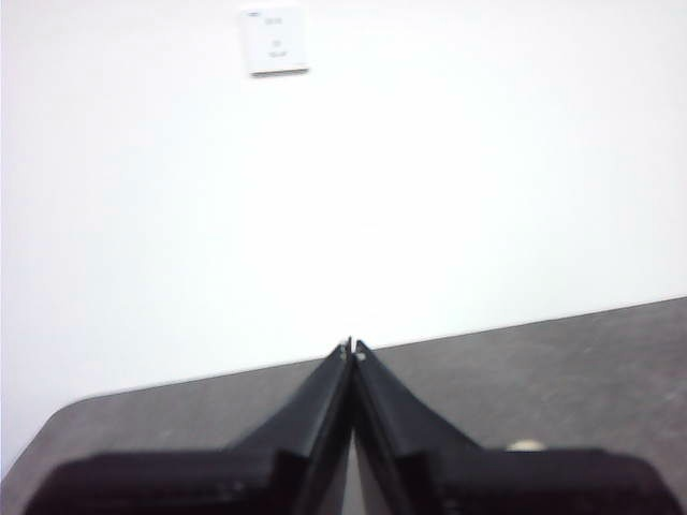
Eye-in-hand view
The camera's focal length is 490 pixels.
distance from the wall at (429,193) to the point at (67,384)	64 centimetres.
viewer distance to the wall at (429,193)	79 centimetres.
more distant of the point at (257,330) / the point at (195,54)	The point at (257,330).
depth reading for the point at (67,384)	76 centimetres.
